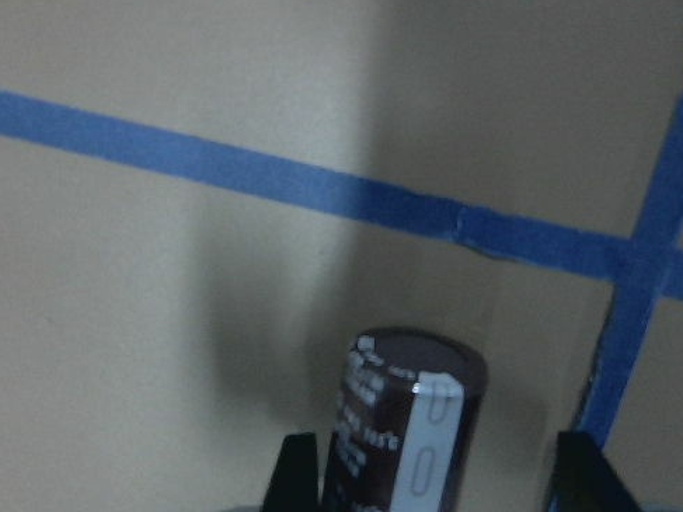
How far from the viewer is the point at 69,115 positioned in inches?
5.88

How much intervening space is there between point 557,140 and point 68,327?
12.3 centimetres

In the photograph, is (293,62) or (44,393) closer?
(293,62)

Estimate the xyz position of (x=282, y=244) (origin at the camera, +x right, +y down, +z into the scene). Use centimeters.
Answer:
(-1.3, -0.3, 15.1)

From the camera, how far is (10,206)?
6.16 inches

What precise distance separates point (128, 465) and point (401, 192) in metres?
0.099

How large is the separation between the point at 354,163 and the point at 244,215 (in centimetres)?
2.8

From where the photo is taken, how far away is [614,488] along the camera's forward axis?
0.408 feet

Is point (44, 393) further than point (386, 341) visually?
Yes

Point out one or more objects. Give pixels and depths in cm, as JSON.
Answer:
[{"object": "capacitor", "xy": [401, 457], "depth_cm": 13.6}]

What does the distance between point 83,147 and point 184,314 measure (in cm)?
4.5

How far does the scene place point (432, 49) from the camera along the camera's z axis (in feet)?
0.444

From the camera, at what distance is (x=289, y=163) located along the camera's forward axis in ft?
0.478

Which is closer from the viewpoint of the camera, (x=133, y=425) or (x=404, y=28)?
(x=404, y=28)

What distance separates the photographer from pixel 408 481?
137mm

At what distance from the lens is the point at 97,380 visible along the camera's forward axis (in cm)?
16.5

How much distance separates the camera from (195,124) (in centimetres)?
14.6

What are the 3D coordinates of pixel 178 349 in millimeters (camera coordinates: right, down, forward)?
(-39, 23, 161)
